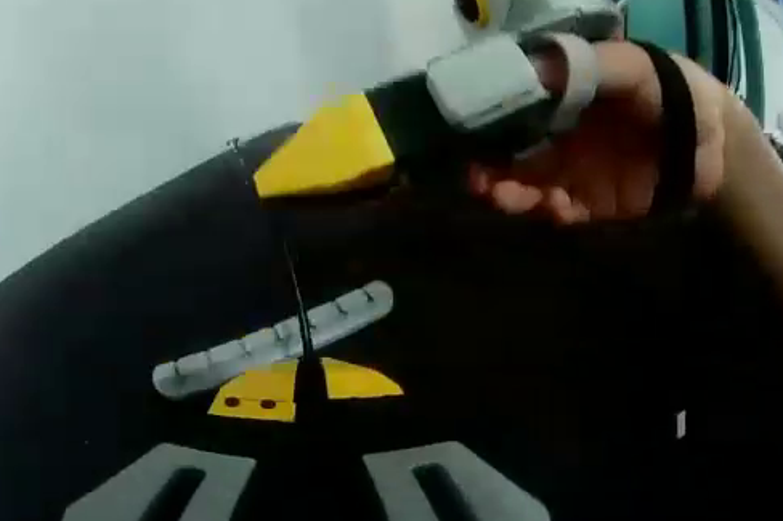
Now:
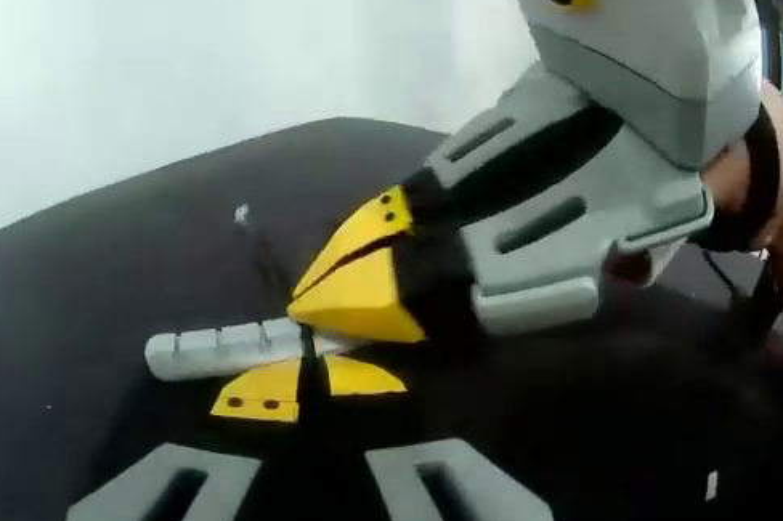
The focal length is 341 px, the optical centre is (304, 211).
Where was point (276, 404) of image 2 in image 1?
on the gripper
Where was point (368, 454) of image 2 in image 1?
on the gripper
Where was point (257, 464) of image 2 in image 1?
on the gripper
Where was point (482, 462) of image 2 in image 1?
on the gripper
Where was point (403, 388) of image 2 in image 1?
on the gripper
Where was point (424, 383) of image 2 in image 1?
on the gripper
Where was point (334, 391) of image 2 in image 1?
on the gripper
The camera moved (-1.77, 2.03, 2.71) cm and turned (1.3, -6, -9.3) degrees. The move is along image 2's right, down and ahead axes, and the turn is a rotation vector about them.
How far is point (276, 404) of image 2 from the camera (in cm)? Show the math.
Same point in image 1: it moves with the camera, so can't triangulate
Depth by eye ≈ 7.7 cm
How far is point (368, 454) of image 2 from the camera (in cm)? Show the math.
Same point in image 1: it moves with the camera, so can't triangulate
Depth by eye ≈ 5.7 cm
